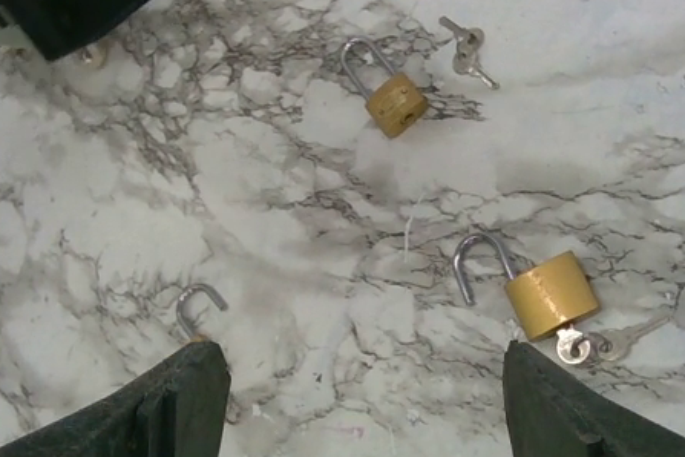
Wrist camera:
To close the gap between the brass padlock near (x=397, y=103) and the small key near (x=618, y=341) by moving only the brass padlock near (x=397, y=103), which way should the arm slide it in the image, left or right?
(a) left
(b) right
b
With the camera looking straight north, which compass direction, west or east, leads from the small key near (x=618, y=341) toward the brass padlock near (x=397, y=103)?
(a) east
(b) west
b
